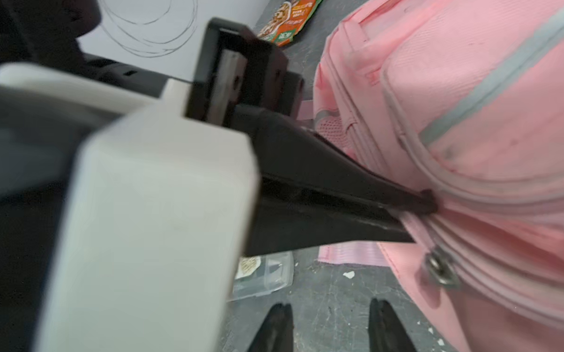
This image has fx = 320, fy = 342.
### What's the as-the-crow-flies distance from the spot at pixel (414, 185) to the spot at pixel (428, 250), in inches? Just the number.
1.1

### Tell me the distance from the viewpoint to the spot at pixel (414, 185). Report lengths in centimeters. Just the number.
12.8

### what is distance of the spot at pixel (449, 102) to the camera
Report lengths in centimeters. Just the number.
11.1

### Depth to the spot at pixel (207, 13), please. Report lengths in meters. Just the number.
0.707

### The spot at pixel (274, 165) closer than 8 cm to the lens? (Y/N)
N

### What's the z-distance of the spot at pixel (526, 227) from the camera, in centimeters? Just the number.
8.3

